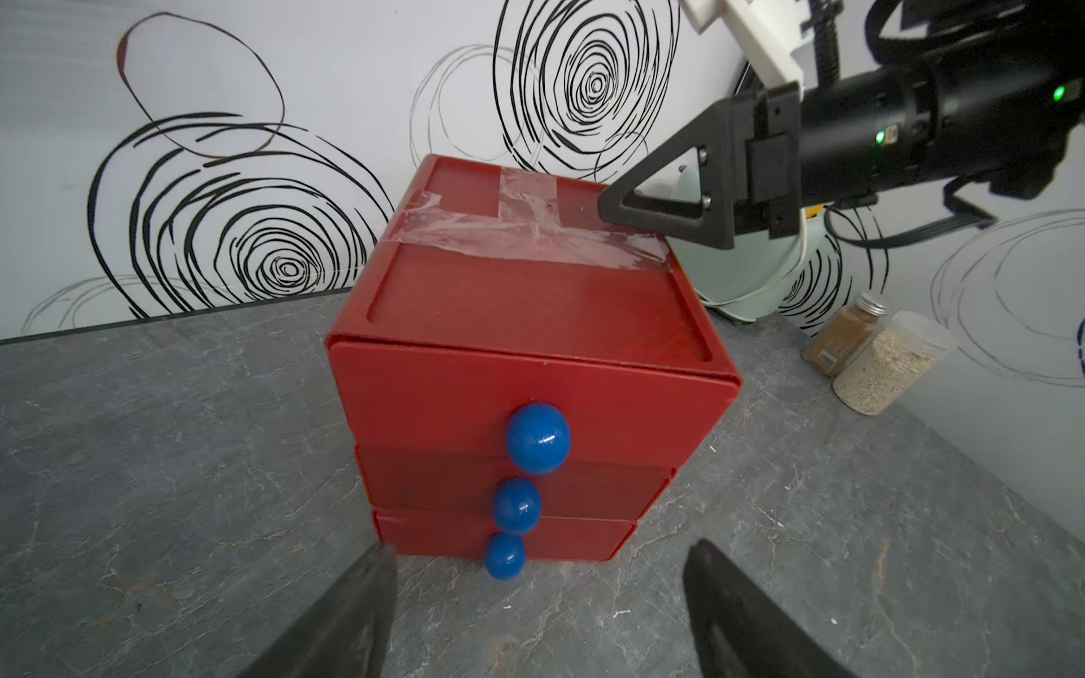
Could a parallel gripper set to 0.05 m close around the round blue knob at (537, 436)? Yes
